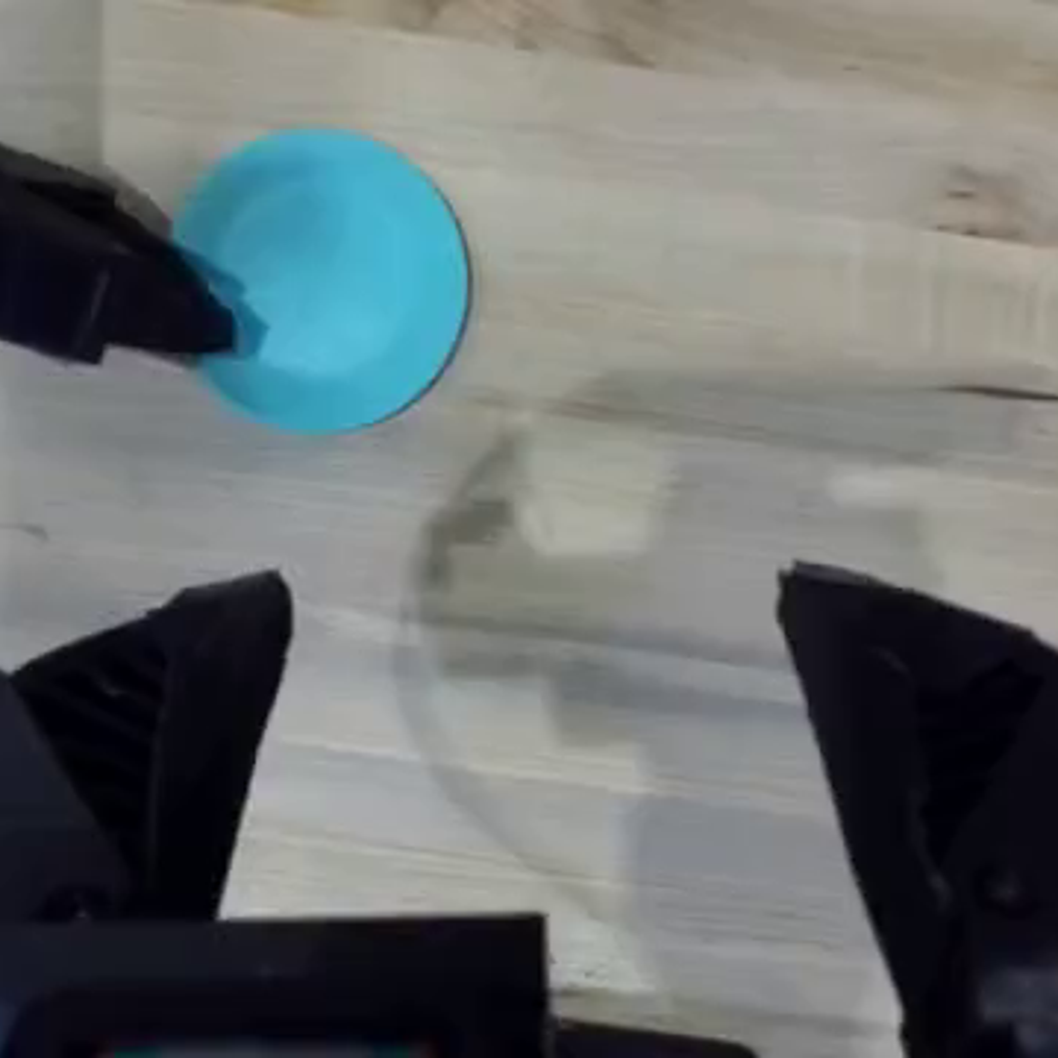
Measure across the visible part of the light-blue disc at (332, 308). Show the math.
True size: about 11.3 cm
Edges: (298, 132), (356, 426)
Size in pixels = sqrt((356 - 298)^2 + (426 - 132)^2) = 300 px
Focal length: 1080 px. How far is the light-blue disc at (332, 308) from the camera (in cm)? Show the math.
Distance from the camera = focal length * true size / size in pixels = 1080 * 11.3 / 300 = 40.7 cm
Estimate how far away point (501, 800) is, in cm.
43.2
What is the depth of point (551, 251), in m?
0.417
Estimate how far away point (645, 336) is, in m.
0.419
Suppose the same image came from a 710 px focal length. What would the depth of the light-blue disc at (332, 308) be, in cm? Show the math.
Distance from the camera = focal length * true size / size in pixels = 710 * 11.3 / 300 = 26.7 cm
